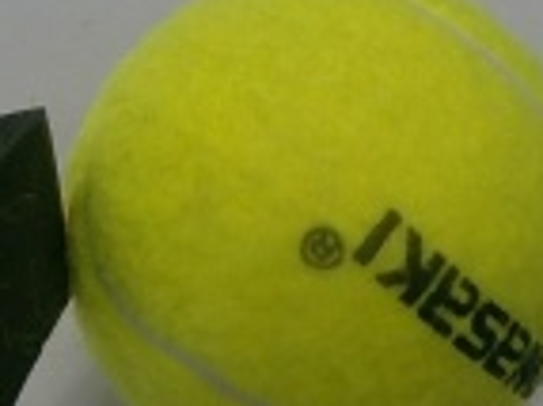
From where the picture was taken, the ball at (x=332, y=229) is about 8.0 cm away.
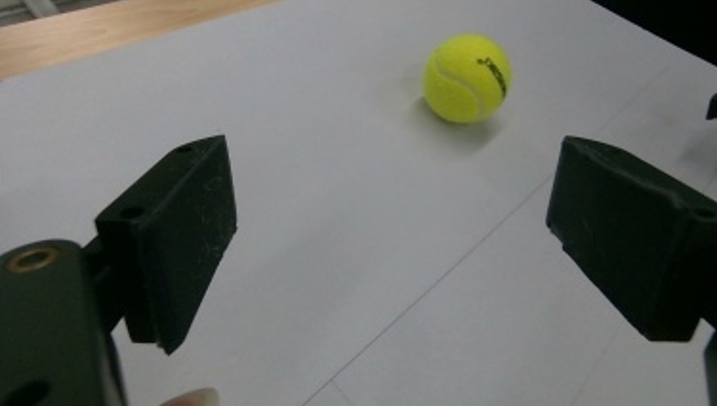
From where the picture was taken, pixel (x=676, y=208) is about 6.9 cm away.
